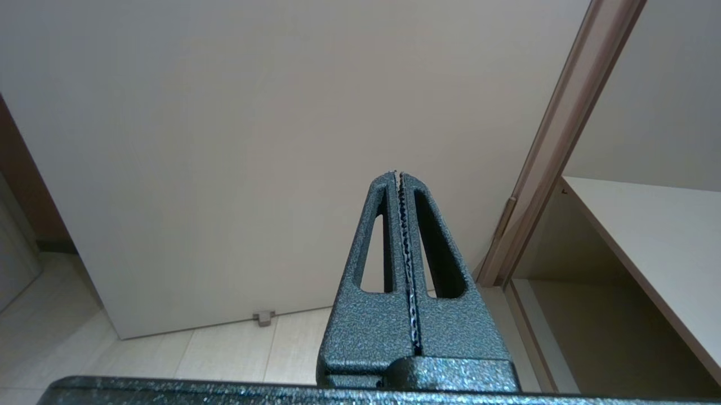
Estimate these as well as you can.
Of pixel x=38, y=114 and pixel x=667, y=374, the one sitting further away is pixel x=667, y=374.
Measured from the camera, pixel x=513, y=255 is 926 mm away.
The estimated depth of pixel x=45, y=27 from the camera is 436 mm.
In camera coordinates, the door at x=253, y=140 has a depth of 607 mm.
